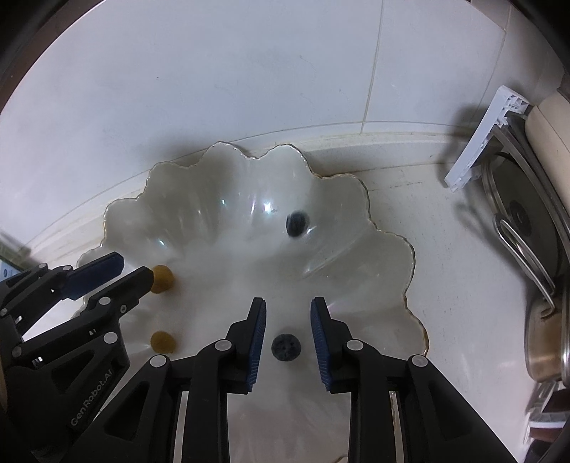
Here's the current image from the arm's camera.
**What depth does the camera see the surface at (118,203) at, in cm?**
Approximately 16.1 centimeters.

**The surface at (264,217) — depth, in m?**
Approximately 0.197 meters.

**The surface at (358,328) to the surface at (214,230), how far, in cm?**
Approximately 15.7 centimeters.

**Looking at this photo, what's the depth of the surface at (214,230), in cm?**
Approximately 20.6 centimeters.

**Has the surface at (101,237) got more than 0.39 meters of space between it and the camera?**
No.

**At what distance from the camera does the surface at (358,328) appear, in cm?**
Approximately 14.7 centimeters.

